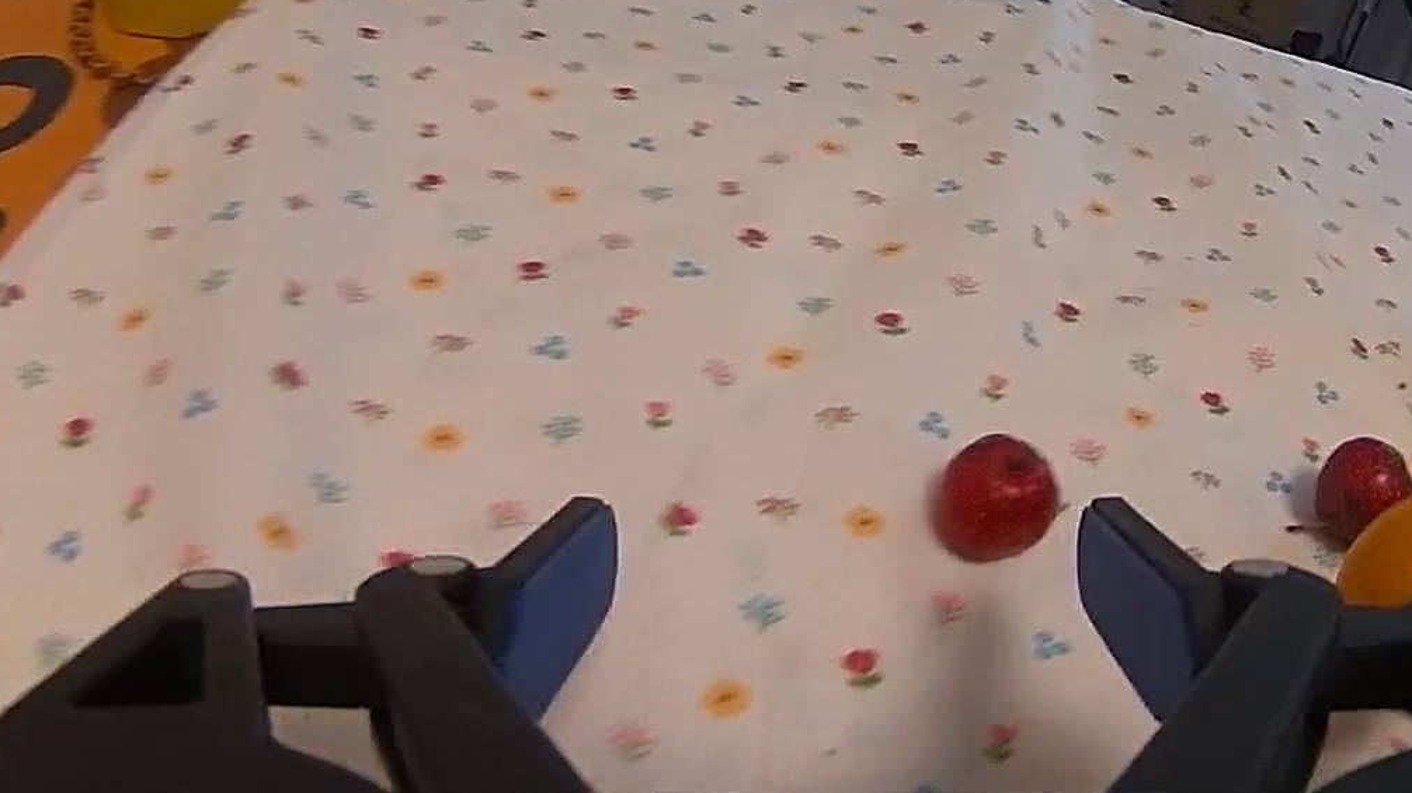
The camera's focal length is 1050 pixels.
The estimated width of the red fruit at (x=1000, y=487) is 2.6cm.
